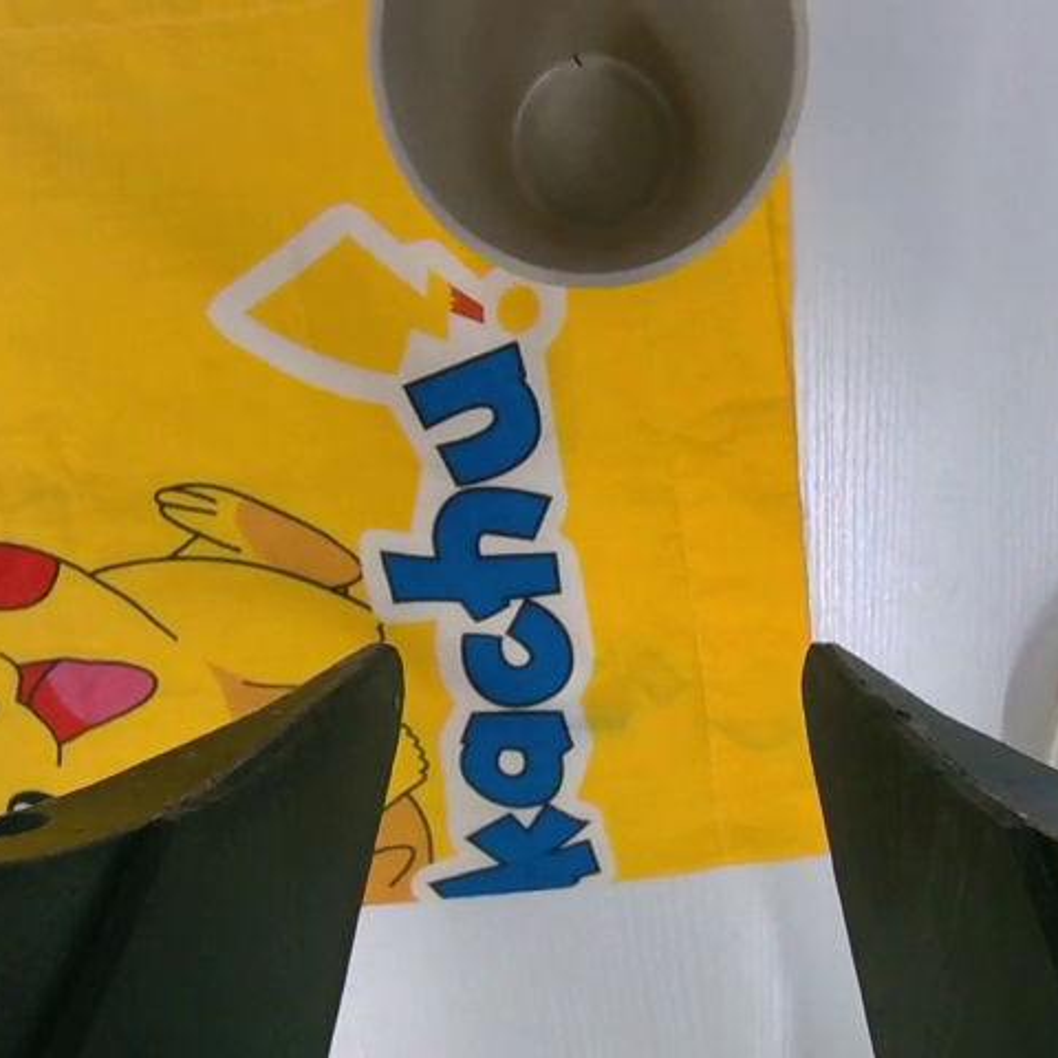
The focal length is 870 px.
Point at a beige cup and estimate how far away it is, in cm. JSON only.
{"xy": [589, 142], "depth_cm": 28.7}
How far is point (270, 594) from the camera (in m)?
0.330
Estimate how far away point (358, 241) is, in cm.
29.4
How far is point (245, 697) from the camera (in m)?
0.342
